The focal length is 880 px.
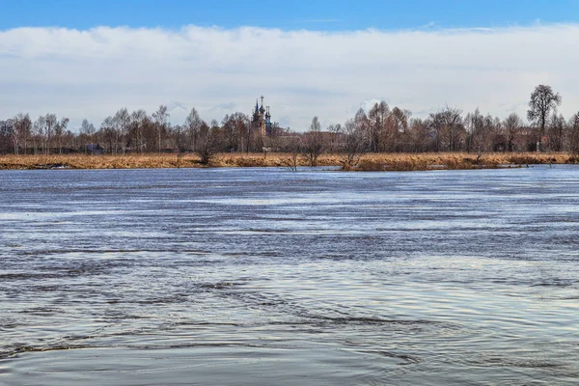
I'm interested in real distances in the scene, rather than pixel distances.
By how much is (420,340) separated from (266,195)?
2915cm

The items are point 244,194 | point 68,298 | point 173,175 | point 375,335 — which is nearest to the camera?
point 375,335

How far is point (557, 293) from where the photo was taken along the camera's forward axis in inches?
452

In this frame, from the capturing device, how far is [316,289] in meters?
12.0

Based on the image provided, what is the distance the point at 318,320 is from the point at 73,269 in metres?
5.75

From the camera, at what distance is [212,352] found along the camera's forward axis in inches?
327

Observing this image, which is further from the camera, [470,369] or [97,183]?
[97,183]

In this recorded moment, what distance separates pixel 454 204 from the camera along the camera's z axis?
3098 cm

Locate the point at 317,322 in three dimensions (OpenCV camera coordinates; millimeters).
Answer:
(316, 1440, 9734)

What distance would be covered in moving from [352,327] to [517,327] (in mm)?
1758

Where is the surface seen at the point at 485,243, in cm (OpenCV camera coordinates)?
(400, 103, 1788)

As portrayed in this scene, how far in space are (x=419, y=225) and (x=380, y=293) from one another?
1086 centimetres

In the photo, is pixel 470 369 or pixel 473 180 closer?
pixel 470 369

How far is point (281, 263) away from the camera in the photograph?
14.8 m

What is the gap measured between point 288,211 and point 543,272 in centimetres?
1468

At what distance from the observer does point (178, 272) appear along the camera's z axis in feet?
45.5

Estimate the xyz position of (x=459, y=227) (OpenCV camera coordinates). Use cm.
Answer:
(421, 85, 2169)

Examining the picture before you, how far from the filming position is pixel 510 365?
7.75 m

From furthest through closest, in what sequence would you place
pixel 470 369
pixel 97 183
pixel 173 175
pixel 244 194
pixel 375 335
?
pixel 173 175 → pixel 97 183 → pixel 244 194 → pixel 375 335 → pixel 470 369

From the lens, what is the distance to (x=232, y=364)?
7.88m

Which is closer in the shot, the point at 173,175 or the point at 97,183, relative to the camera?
the point at 97,183

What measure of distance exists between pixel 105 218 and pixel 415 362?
59.9 feet

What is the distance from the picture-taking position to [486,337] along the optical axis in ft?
29.2
